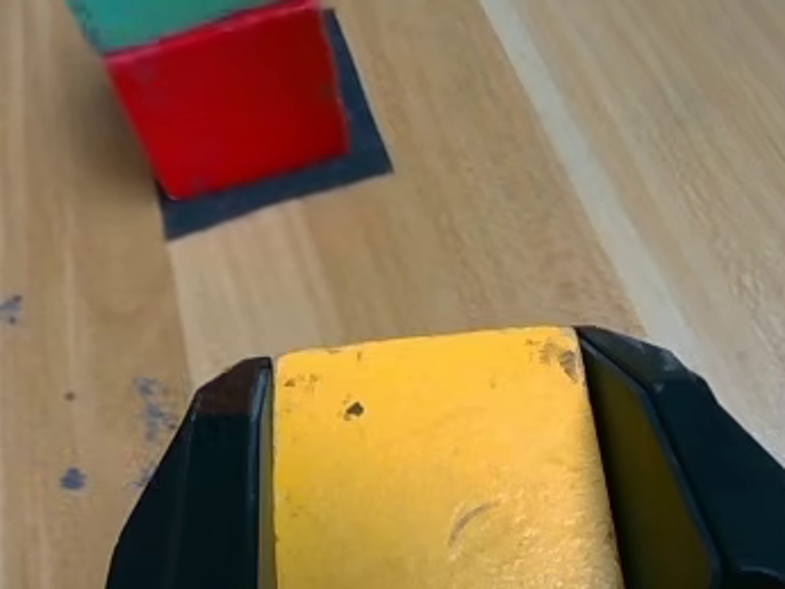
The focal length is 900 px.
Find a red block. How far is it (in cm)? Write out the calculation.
Location: (230, 103)
Edge pixels: (137, 132), (332, 70)
Size in the image = √((332 - 137)² + (132 - 70)²) = 205 px
Actual size ≈ 4.0 cm
Depth = focal length × actual size / size in the image = 900 × 4.0 / 205 = 17.6 cm
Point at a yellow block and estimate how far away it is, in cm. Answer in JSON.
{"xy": [444, 528], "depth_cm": 10.6}
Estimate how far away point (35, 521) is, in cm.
16.3
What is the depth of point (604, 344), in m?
0.11
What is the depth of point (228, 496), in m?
0.10
